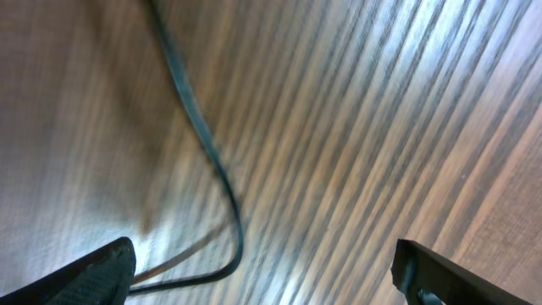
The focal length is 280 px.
### Say the depth of the surface at (465,246). Use a full sentence.
The distance between the lens and the surface at (465,246) is 133 mm.

### Any idea how far the surface at (66,187) is from the surface at (219,279)? Use a full sentence.
The distance from the surface at (66,187) to the surface at (219,279) is 67 mm.

### Could you check which is nearer to the camera, the surface at (370,261) or the surface at (245,72)? Use a full sentence.
Depth-wise, of the surface at (370,261) and the surface at (245,72), the nearer is the surface at (245,72).

### How far is the surface at (219,279) from where the picture was taken? Use a full sentence.
The image puts the surface at (219,279) at a depth of 114 mm.

### Let me know the depth of the surface at (262,221). Use a full sentence.
The image puts the surface at (262,221) at a depth of 108 mm.

### Does the camera see the surface at (66,187) at a greater distance than the surface at (389,223)? Write 1 for yes and 0 for no.
0

